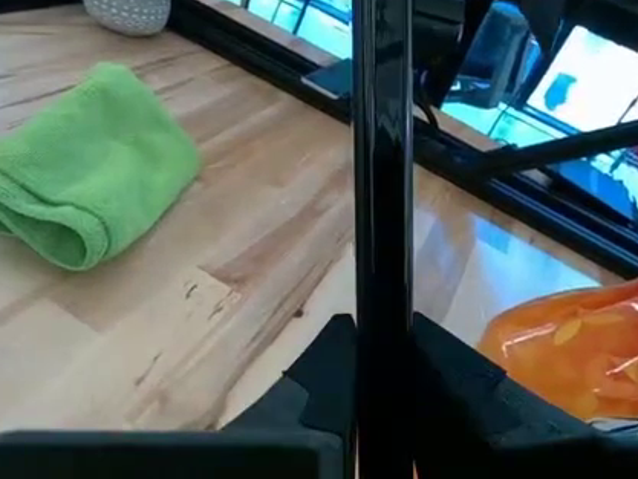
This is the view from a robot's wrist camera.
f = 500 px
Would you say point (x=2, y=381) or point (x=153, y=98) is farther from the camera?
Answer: Point (x=153, y=98).
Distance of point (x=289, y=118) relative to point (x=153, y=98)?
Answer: 212 millimetres.
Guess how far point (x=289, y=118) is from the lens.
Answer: 577 millimetres.
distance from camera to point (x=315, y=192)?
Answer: 479 millimetres.
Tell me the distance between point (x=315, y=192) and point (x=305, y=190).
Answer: 11 millimetres.
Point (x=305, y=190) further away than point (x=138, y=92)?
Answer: Yes.
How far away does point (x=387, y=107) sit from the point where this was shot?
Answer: 87 millimetres.
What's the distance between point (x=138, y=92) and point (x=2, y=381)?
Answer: 226 millimetres.
